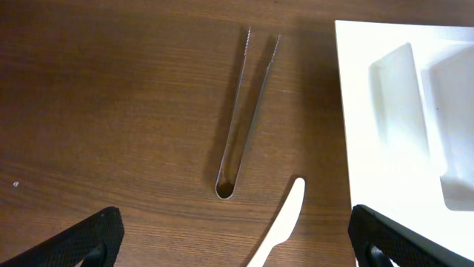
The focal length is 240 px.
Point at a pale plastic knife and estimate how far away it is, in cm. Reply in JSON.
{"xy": [284, 225], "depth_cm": 27.3}
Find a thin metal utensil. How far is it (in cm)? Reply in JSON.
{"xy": [224, 189], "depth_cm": 28.3}
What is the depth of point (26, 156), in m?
0.284
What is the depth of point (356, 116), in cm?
25.9
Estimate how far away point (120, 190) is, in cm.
27.8
